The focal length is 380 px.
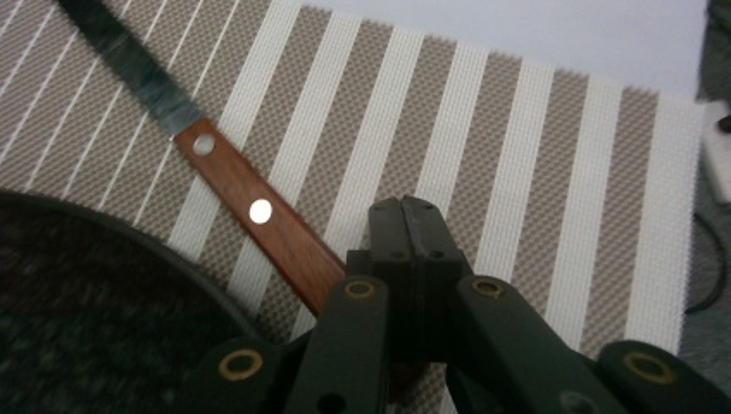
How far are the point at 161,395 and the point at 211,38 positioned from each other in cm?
11.2

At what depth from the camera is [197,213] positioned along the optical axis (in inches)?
4.53

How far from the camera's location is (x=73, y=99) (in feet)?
0.412

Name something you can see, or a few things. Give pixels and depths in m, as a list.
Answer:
- riveted wooden handle (250,202): 0.090 m

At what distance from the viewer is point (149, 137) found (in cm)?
12.2

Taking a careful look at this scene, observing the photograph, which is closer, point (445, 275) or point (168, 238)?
point (445, 275)

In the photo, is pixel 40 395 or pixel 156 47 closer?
pixel 40 395

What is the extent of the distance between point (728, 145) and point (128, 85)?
1093 mm

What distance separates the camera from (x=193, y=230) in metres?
0.114

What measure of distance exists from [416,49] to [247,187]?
77mm

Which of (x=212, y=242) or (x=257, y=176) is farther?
(x=212, y=242)

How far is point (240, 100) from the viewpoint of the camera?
0.408 feet

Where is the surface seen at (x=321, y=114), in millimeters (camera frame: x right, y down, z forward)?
(-14, -30, 122)

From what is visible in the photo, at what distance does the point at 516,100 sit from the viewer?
12.3cm

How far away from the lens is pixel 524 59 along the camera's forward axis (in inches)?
4.99

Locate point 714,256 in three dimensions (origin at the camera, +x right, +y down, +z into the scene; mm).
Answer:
(730, 104, 777)

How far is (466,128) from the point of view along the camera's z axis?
120mm

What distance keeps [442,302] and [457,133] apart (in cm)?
6.4
